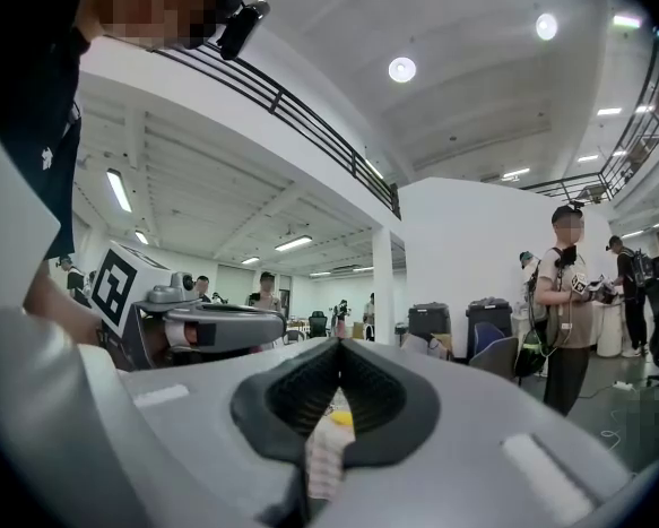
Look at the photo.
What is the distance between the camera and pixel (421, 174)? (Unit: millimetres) 5905 mm or so.
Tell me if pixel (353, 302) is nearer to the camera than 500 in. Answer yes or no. Yes
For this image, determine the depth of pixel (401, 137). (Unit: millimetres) That's 4426 mm.
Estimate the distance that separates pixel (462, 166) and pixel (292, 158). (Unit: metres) That's roughly 7.267 m.
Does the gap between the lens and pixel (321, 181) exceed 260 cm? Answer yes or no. No
